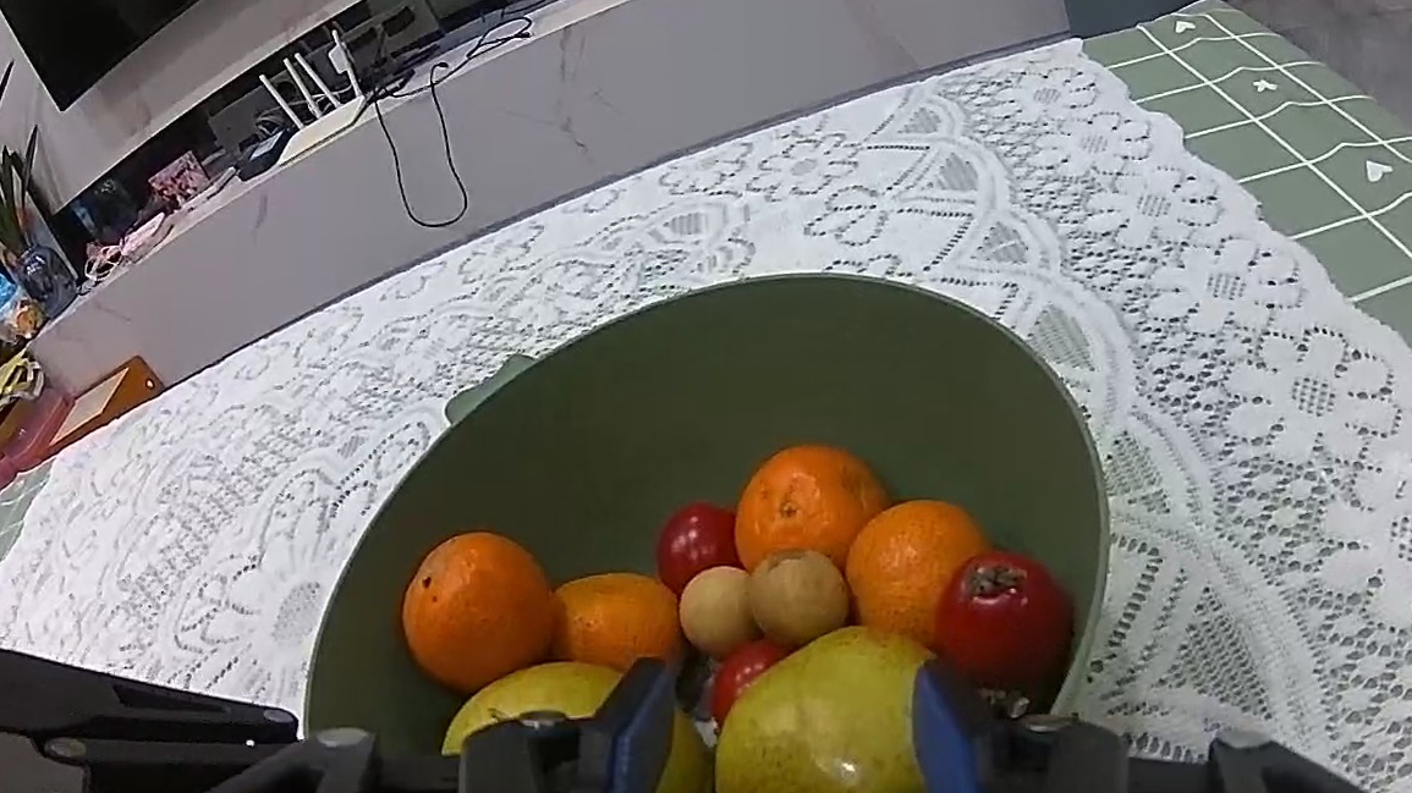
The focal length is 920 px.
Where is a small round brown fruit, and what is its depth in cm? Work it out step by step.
Pixel: (798, 598)
Endpoints: (753, 617), (842, 573)
Size in the image = √((842 - 753)² + (617 - 573)²) = 99 px
Real size ≈ 2.6 cm
Depth = focal length × real size / size in the image = 920 × 2.6 / 99 = 24.2 cm
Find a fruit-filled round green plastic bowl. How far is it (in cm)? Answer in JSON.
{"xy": [581, 449], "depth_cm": 28.0}
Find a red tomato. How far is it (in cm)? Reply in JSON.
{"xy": [697, 543], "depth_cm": 27.6}
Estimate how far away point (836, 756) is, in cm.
17.5
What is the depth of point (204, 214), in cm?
155.3
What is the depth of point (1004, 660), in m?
0.189
